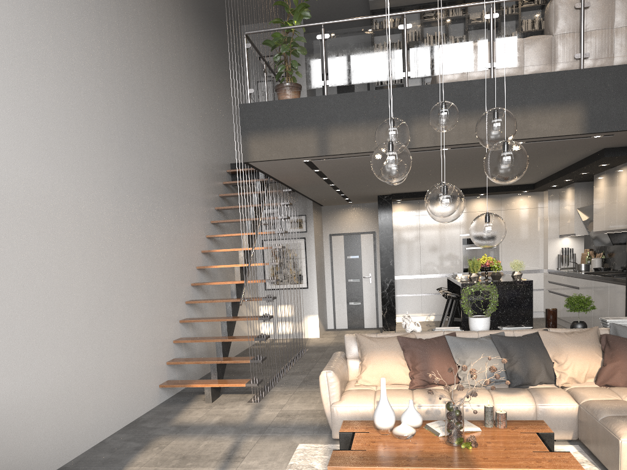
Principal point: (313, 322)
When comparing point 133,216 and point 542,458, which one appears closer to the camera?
point 542,458

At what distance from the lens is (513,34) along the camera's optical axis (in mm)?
5224

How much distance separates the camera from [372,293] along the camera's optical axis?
37.6 ft

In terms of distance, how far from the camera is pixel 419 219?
10.1 metres

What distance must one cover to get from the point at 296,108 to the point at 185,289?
2778mm

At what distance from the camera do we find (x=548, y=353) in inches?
189

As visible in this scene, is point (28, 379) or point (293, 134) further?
point (293, 134)

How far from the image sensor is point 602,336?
15.9ft

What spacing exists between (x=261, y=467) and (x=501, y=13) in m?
4.82

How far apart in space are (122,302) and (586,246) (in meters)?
7.78

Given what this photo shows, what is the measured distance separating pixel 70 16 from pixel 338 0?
19.4ft

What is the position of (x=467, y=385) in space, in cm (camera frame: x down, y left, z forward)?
(56, -137, 476)

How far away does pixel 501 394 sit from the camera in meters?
4.47

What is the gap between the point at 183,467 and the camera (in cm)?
428

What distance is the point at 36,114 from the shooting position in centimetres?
426

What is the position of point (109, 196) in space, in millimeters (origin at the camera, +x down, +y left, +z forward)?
(-1245, 2016, 5291)

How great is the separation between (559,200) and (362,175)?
13.9 ft

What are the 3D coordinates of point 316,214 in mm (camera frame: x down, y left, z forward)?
(-2142, -55, 10654)

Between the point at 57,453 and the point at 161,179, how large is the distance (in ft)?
11.5

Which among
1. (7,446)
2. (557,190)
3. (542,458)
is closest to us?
(542,458)

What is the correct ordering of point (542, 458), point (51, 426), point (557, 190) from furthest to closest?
point (557, 190), point (51, 426), point (542, 458)

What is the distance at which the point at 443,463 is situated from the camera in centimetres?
318

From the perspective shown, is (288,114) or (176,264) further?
(176,264)
